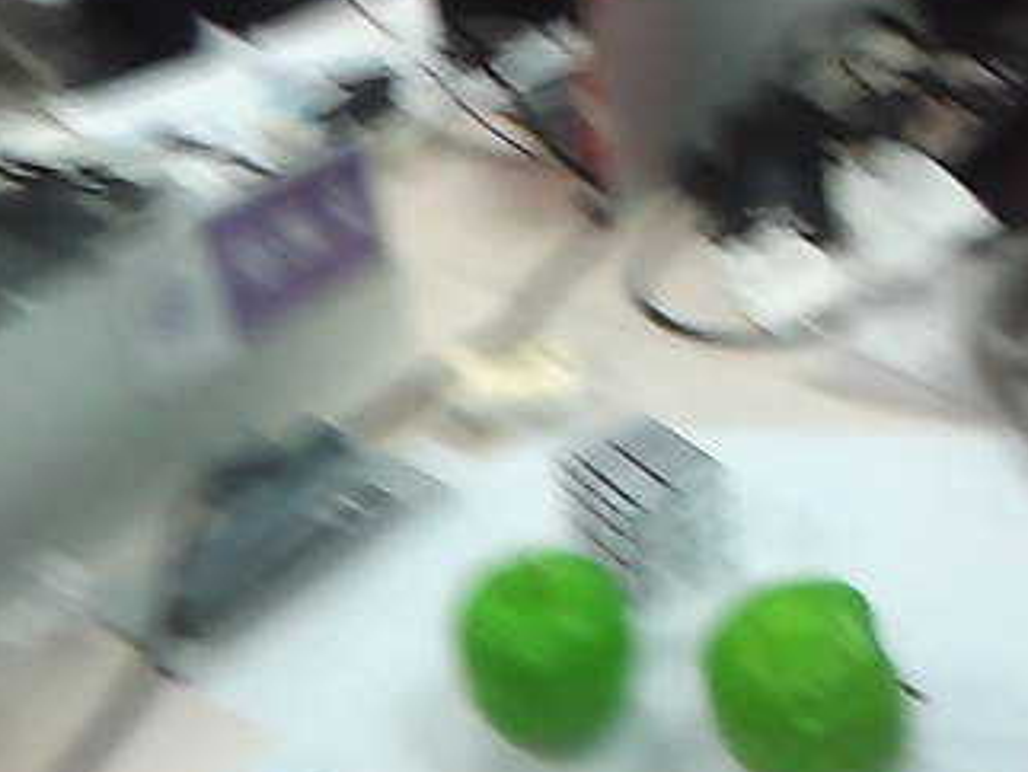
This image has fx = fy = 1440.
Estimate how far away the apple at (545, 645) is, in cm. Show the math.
Real span ~ 8.0 cm
Opposite edges: (545, 553), (545, 751)
Span in pixels = 751 - 553 = 198 px
Depth = focal length * real span / span in pixels = 1440 * 8.0 / 198 = 58.2 cm
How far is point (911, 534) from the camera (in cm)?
69.8
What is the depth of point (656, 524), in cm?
66.5
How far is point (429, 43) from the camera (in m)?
1.199
